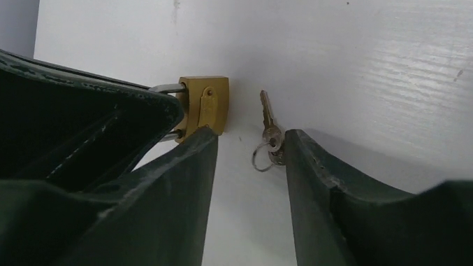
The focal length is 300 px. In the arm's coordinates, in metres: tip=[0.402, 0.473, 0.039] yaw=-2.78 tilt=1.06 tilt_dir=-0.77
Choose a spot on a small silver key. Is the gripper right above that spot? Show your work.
Small silver key: at (265, 115)
Where the gripper would land: (273, 133)
Gap right in the image ≈ -0.005 m
Gap up in the image ≈ 0.009 m
Image right, in the arm's axes = (cos(yaw), sin(yaw)) = (cos(-2.78), sin(-2.78)) = (-0.935, -0.354)
Image up, in the arm's axes = (-sin(yaw), cos(yaw)) = (0.354, -0.935)
Move = gap right × image right + gap up × image up = -0.005 × (-0.935, -0.354) + 0.009 × (0.354, -0.935) = (0.008, -0.007) m
New position = tip + move = (0.402, 0.473) + (0.008, -0.007) = (0.410, 0.466) m
Distance to move = √(0.008² + (-0.007)²) = 0.011 m
Lined up (within 0.02 m)? 0.011 < 0.02, so yes
